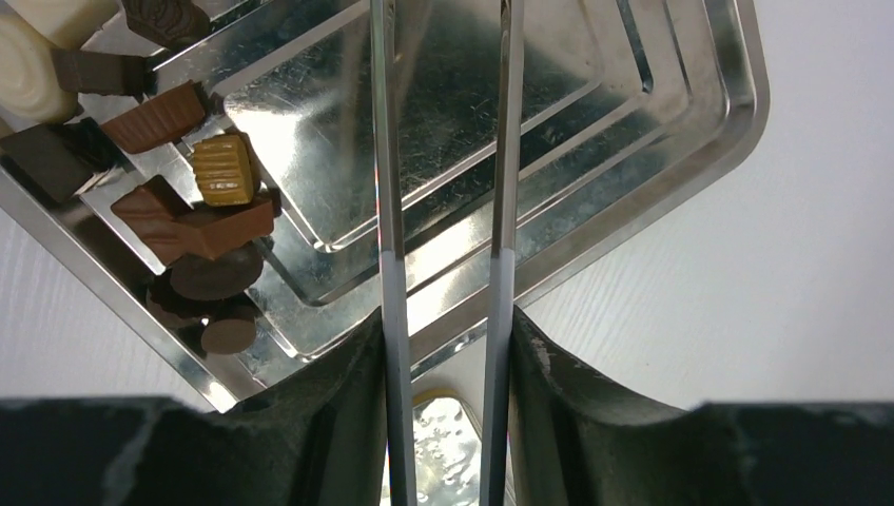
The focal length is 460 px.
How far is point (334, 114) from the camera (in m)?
0.210
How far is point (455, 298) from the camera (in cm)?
25.6
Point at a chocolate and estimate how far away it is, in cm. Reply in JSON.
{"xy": [162, 118], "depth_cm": 17.2}
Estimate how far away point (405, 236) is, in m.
0.237
